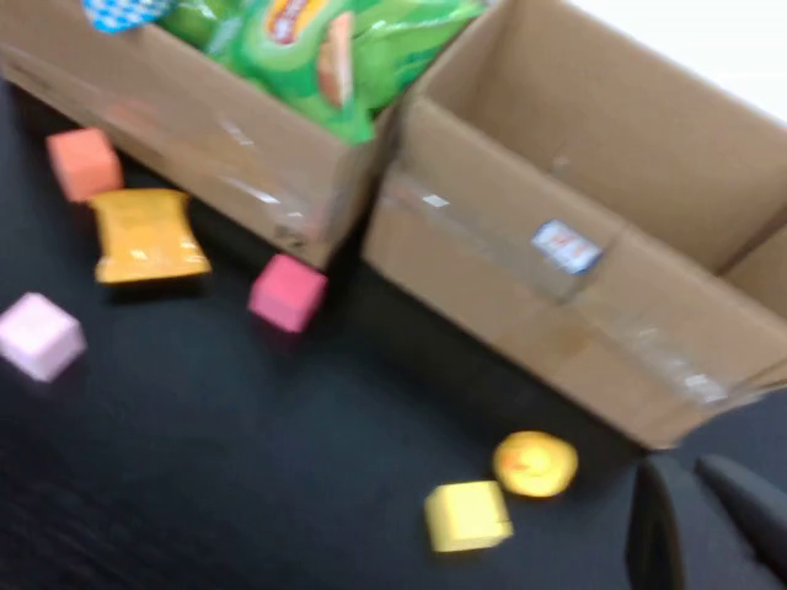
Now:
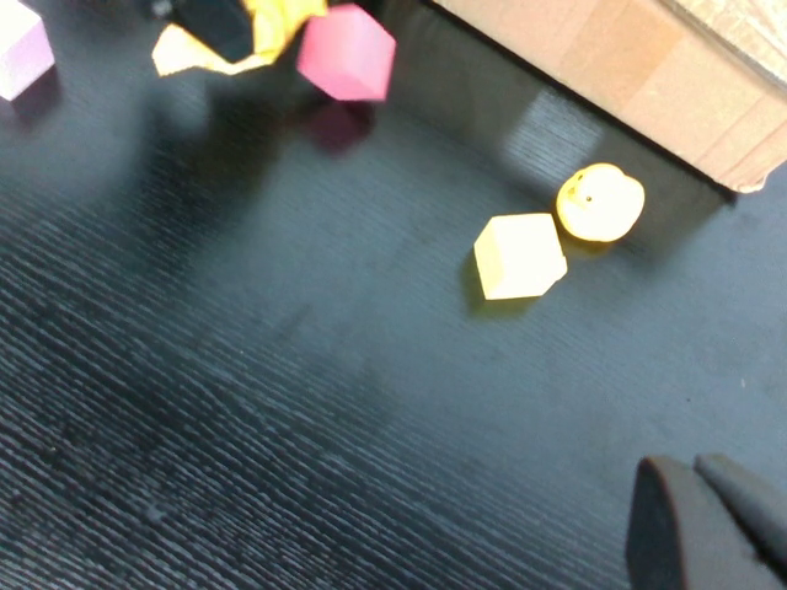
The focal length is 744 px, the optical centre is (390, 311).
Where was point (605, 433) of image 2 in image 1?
out of view
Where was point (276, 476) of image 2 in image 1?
out of view
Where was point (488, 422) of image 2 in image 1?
out of view
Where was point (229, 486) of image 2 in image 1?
out of view
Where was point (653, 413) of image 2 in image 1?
out of view
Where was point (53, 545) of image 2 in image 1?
out of view
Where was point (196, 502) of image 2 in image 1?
out of view
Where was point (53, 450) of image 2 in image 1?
out of view
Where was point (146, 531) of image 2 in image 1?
out of view
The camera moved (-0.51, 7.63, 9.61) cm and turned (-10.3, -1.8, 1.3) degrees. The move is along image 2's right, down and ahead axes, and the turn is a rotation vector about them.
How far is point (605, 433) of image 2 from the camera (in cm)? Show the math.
Same point in image 1: out of view, so can't triangulate
Depth by eye ≈ 41.8 cm
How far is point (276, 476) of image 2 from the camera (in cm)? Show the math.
Same point in image 1: out of view, so can't triangulate
Depth by eye ≈ 37.1 cm
